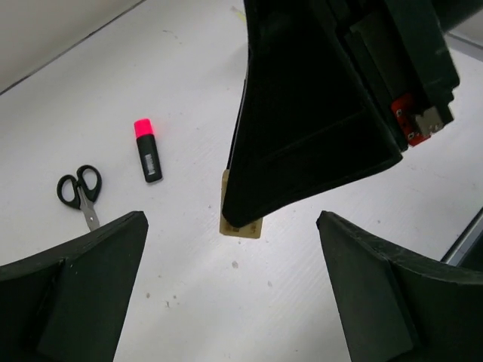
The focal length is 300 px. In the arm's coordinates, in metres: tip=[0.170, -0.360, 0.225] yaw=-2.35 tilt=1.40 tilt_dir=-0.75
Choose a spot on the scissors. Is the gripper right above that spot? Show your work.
Scissors: pixel (84, 199)
Where the gripper would land: (232, 217)
Gap right in the picture ~ -0.245 m
Gap up in the picture ~ 0.124 m
Picture right, in the arm's axes = (cos(yaw), sin(yaw)) = (cos(-2.35), sin(-2.35)) = (-0.703, -0.711)
Picture up, in the arm's axes = (-sin(yaw), cos(yaw)) = (0.711, -0.703)
Move = gap right * picture right + gap up * picture up = -0.245 * (-0.703, -0.711) + 0.124 * (0.711, -0.703) = (0.260, 0.087) m
Goal = tip + move = (0.170, -0.360) + (0.260, 0.087) = (0.430, -0.273) m
Length of the move = sqrt(0.260**2 + 0.087**2) = 0.274 m
Lined up (within 0.02 m)? 0.274 >= 0.02, so no
